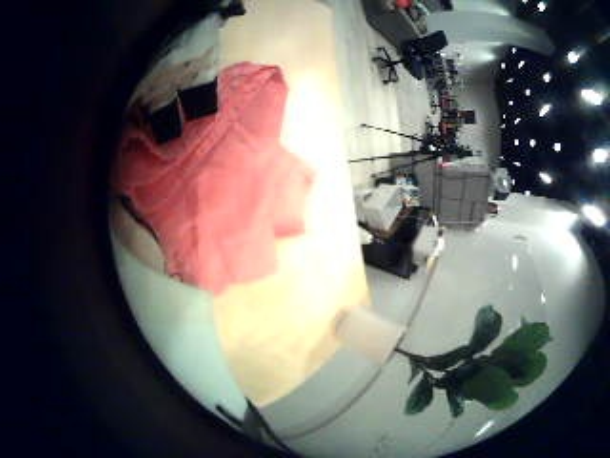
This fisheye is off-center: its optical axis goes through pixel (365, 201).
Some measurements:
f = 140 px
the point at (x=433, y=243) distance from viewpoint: 110.5cm
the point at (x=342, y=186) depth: 36.9cm
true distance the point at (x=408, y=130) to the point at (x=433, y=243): 250.4cm
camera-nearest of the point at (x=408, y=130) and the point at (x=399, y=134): The point at (x=399, y=134)
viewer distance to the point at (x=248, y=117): 16.1cm
